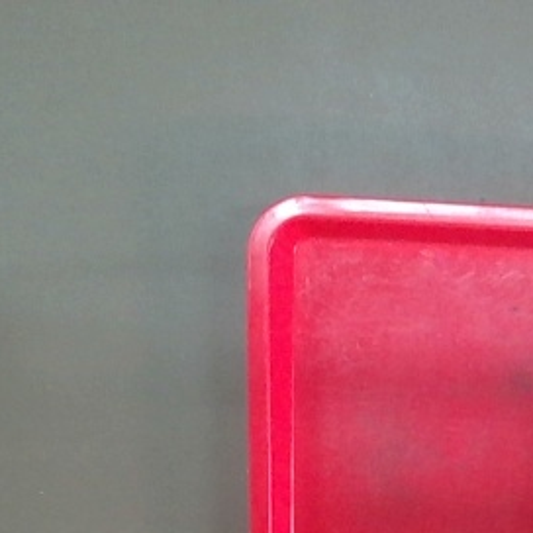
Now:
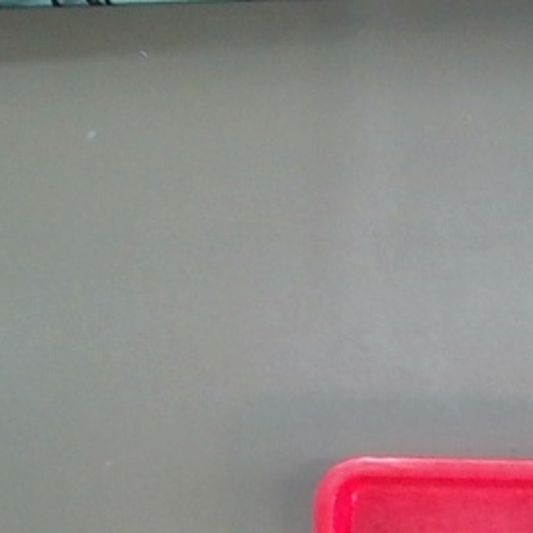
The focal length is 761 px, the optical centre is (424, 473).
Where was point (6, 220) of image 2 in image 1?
out of view
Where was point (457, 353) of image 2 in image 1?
[420, 74]
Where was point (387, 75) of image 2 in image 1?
out of view
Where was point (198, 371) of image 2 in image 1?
[103, 86]
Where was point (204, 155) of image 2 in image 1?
out of view
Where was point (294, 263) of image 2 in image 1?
out of view
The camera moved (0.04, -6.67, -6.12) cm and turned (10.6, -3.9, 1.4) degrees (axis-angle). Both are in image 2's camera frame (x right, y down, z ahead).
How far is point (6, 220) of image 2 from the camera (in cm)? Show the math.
In image 1: out of view, so can't triangulate
Estimated depth ~ 57.4 cm
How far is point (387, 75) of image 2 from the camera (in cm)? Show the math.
In image 1: out of view, so can't triangulate
Estimated depth ~ 53.8 cm
